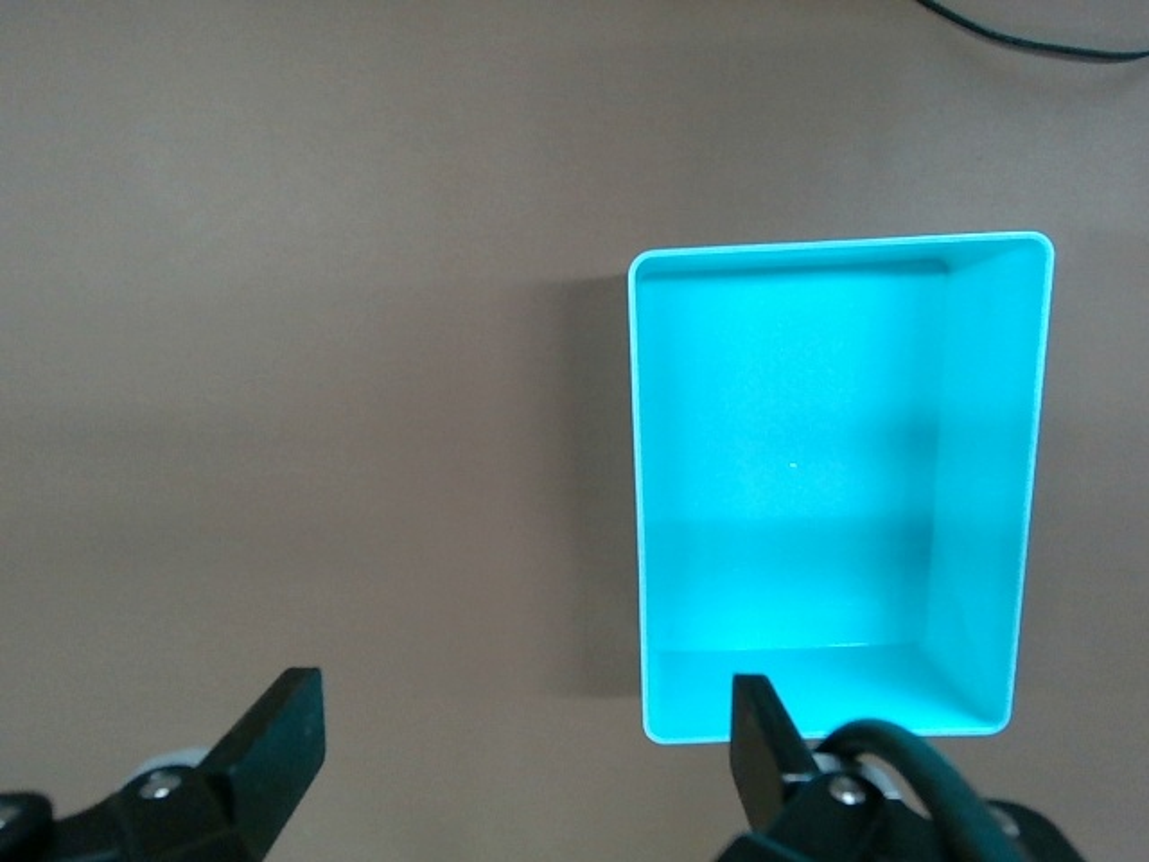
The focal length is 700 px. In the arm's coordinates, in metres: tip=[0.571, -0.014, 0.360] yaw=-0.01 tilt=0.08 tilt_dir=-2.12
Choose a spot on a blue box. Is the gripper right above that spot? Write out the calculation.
Blue box: at (839, 394)
Going straight down, the gripper lands at: (580, 422)
Offset right in the image: about 0.189 m
Offset up in the image: about 0.020 m
Image right, in the arm's axes = (cos(yaw), sin(yaw)) = (cos(-0.01), sin(-0.01)) = (1.000, -0.010)
Image up, in the arm's axes = (-sin(yaw), cos(yaw)) = (0.010, 1.000)
Move = offset right * image right + offset up * image up = 0.189 * (1.000, -0.010) + 0.020 * (0.010, 1.000) = (0.189, 0.018) m
Target = tip + move = (0.571, -0.014) + (0.189, 0.018) = (0.760, 0.004) m
Distance to move = sqrt(0.189^2 + 0.018^2) = 0.190 m
Lined up (within 0.02 m)? 0.190 >= 0.02, so no
